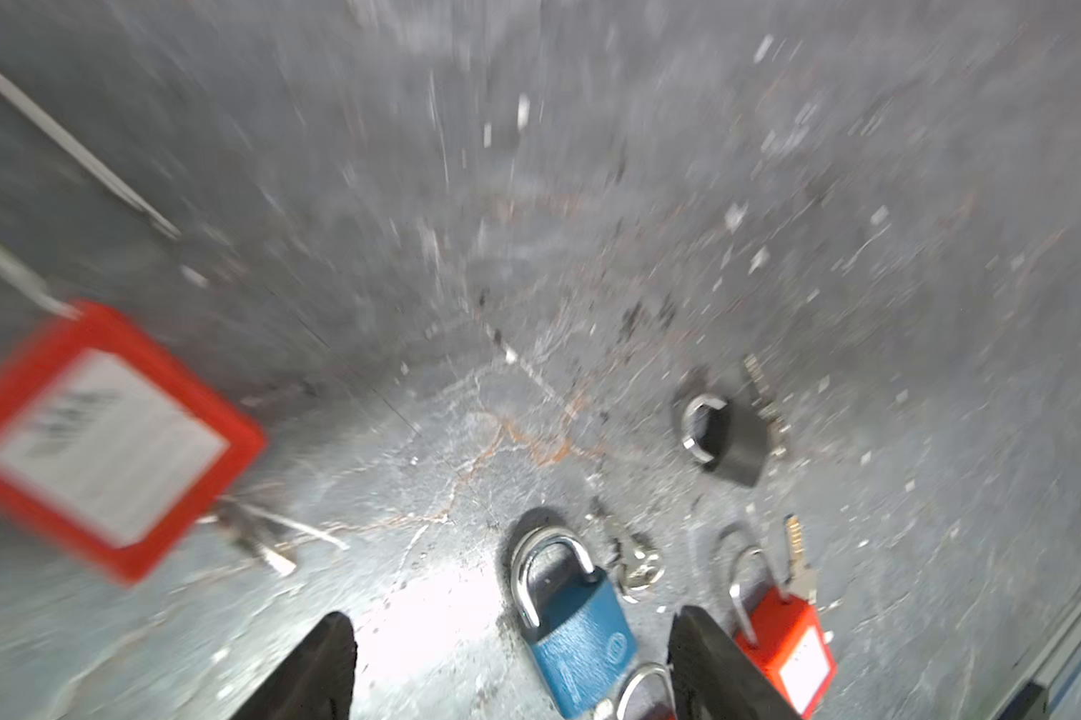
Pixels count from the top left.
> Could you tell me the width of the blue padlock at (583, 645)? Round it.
Around 4 centimetres
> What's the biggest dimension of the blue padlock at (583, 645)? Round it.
Around 6 centimetres
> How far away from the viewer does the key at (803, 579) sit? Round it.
Around 25 centimetres
